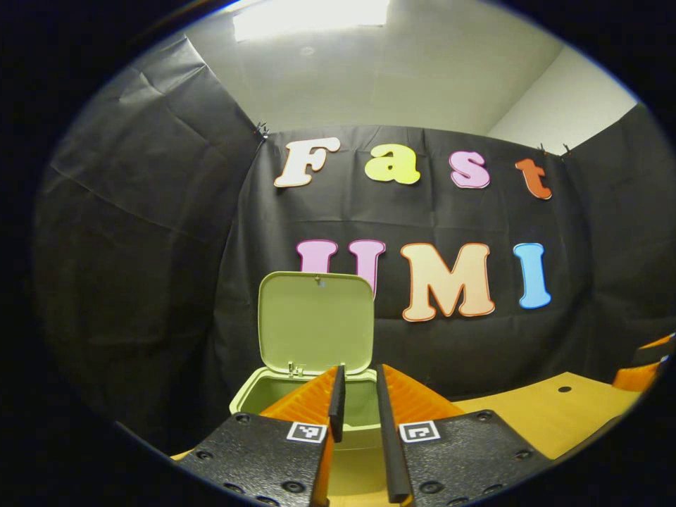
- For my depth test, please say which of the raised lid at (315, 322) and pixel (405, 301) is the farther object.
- pixel (405, 301)
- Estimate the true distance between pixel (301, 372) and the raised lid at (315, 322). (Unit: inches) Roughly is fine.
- That's roughly 4 inches.
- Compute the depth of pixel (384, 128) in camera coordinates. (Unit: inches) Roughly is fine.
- It's roughly 36 inches from the lens.
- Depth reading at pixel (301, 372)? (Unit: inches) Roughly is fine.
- I'd say 12 inches.
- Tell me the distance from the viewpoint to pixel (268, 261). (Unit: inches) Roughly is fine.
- Estimated at 32 inches.
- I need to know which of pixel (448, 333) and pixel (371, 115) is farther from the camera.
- Pixel (371, 115) is the farther one.
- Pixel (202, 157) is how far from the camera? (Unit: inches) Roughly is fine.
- It's roughly 24 inches from the lens.
